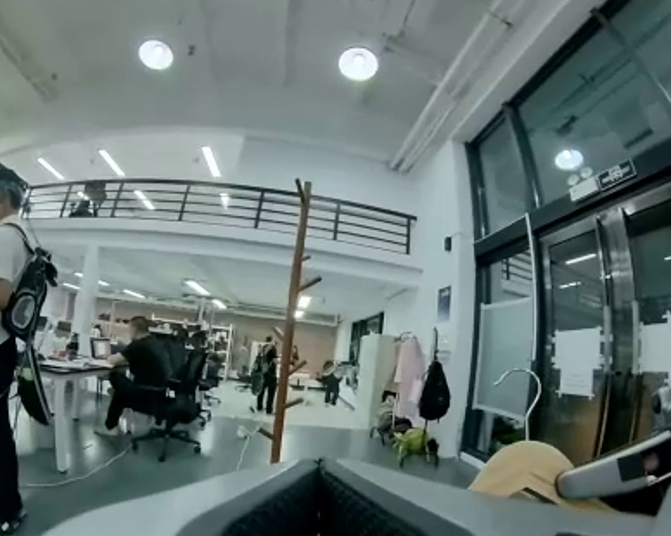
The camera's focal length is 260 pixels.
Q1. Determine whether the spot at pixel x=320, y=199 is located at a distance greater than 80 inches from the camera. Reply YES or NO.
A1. YES

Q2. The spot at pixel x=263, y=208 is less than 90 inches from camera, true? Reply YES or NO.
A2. NO

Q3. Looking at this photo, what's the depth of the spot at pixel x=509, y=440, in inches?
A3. I'd say 84.7 inches.

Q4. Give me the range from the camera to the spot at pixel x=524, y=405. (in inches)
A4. I'd estimate 83.2 inches.

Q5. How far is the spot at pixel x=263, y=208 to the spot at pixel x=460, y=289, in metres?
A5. 3.268 metres or so.

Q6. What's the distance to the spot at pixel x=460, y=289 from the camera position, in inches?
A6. The camera is 127.8 inches from the spot at pixel x=460, y=289.

